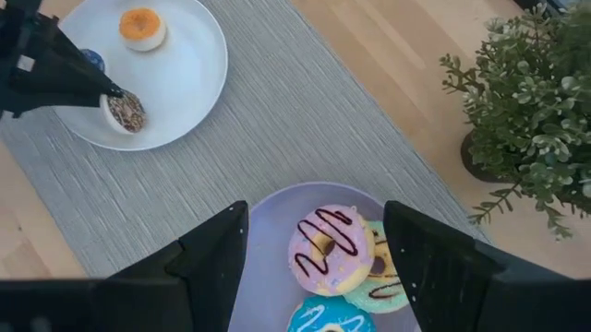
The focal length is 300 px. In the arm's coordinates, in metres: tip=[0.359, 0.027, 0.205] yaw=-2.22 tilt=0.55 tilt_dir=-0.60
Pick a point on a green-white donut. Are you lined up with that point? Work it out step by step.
Green-white donut: at (377, 281)
Where the gripper would land: (312, 223)
Gap right in the picture ≈ 0.055 m
Gap up in the picture ≈ -0.050 m
Picture right, in the arm's axes = (cos(yaw), sin(yaw)) = (cos(-2.22), sin(-2.22)) = (-0.605, -0.797)
Picture up, in the arm's axes = (-sin(yaw), cos(yaw)) = (0.797, -0.605)
Move = gap right × picture right + gap up × picture up = 0.055 × (-0.605, -0.797) + (-0.050) × (0.797, -0.605) = (-0.073, -0.014) m
New position = tip + move = (0.359, 0.027) + (-0.073, -0.014) = (0.286, 0.013) m
Distance to move = √((-0.073)² + (-0.014)²) = 0.074 m
Lined up (within 0.02 m)? 0.074 ≥ 0.02, so no
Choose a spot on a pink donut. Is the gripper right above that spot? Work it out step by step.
Pink donut: at (331, 247)
Where the gripper would land: (312, 223)
Gap right in the picture ≈ 0.017 m
Gap up in the picture ≈ -0.021 m
Picture right, in the arm's axes = (cos(yaw), sin(yaw)) = (cos(-2.22), sin(-2.22)) = (-0.605, -0.797)
Picture up, in the arm's axes = (-sin(yaw), cos(yaw)) = (0.797, -0.605)
Move = gap right × picture right + gap up × picture up = 0.017 × (-0.605, -0.797) + (-0.021) × (0.797, -0.605) = (-0.027, -0.001) m
New position = tip + move = (0.359, 0.027) + (-0.027, -0.001) = (0.332, 0.026) m
Distance to move = √((-0.027)² + (-0.001)²) = 0.027 m
Lined up (within 0.02 m)? 0.027 ≥ 0.02, so no
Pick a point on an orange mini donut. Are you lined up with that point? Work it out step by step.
Orange mini donut: at (142, 27)
Where the gripper would land: (312, 223)
Gap right in the picture ≈ -0.189 m
Gap up in the picture ≈ 0.216 m
Picture right, in the arm's axes = (cos(yaw), sin(yaw)) = (cos(-2.22), sin(-2.22)) = (-0.605, -0.797)
Picture up, in the arm's axes = (-sin(yaw), cos(yaw)) = (0.797, -0.605)
Move = gap right × picture right + gap up × picture up = -0.189 × (-0.605, -0.797) + 0.216 × (0.797, -0.605) = (0.286, 0.020) m
New position = tip + move = (0.359, 0.027) + (0.286, 0.020) = (0.645, 0.047) m
Distance to move = √(0.286² + 0.020²) = 0.287 m
Lined up (within 0.02 m)? 0.287 ≥ 0.02, so no
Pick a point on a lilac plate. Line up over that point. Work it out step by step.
Lilac plate: at (263, 231)
Where the gripper would land: (312, 223)
Gap right in the picture ≈ -0.051 m
Gap up in the picture ≈ -0.007 m
Picture right, in the arm's axes = (cos(yaw), sin(yaw)) = (cos(-2.22), sin(-2.22)) = (-0.605, -0.797)
Picture up, in the arm's axes = (-sin(yaw), cos(yaw)) = (0.797, -0.605)
Move = gap right × picture right + gap up × picture up = -0.051 × (-0.605, -0.797) + (-0.007) × (0.797, -0.605) = (0.025, 0.045) m
New position = tip + move = (0.359, 0.027) + (0.025, 0.045) = (0.384, 0.072) m
Distance to move = √(0.025² + 0.045²) = 0.051 m
Lined up already (within 0.02 m)? 0.051 ≥ 0.02, so no
